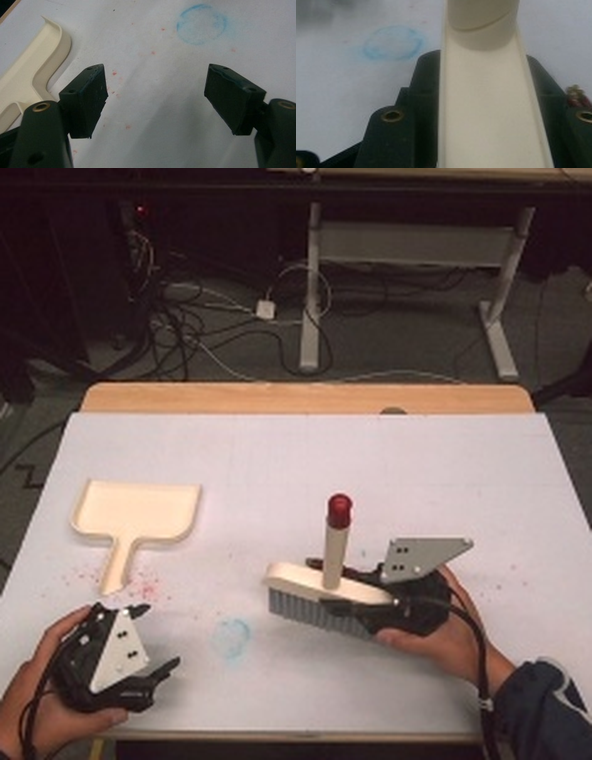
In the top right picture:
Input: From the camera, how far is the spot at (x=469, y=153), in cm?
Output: The camera is 7.1 centimetres from the spot at (x=469, y=153).
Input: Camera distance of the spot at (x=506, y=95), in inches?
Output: Depth: 3.2 inches.
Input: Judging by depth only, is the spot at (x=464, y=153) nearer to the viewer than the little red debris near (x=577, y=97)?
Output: Yes.
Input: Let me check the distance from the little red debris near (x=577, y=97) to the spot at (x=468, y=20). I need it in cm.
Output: Around 12.0 centimetres, point to point.
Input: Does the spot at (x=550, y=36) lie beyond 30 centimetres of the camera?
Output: No.
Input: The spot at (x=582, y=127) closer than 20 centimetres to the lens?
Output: Yes.
